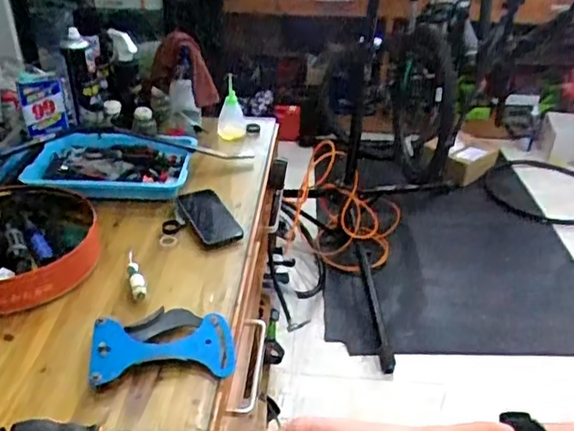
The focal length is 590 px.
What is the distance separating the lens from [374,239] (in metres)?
2.513

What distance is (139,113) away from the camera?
129.5cm

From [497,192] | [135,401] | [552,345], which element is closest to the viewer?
[135,401]

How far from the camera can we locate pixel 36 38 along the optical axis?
138.9 cm

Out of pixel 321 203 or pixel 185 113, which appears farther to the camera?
pixel 321 203

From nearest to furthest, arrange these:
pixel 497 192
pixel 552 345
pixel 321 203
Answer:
pixel 552 345 < pixel 321 203 < pixel 497 192

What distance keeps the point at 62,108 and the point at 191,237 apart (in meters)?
0.424

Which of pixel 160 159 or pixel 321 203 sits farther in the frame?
pixel 321 203

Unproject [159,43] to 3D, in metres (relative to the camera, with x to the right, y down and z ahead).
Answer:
(-0.268, -0.362, 1.238)

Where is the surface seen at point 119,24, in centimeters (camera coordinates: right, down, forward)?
(-35.5, -40.4, 124.3)

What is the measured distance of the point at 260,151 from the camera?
1256 mm

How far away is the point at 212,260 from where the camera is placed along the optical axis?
100.6 cm

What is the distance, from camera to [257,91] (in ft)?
8.351

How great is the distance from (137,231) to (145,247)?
0.131 ft

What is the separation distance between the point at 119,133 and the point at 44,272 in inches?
15.73

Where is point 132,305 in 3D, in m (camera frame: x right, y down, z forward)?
(-0.235, 0.137, 0.893)

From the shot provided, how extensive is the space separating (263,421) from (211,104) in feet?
2.308

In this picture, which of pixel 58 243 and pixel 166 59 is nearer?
pixel 58 243

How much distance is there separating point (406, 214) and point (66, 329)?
6.634 feet

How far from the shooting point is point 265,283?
1.578 m

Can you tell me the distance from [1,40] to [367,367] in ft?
4.707

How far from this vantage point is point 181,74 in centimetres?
128.9

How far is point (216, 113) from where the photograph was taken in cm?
137.2
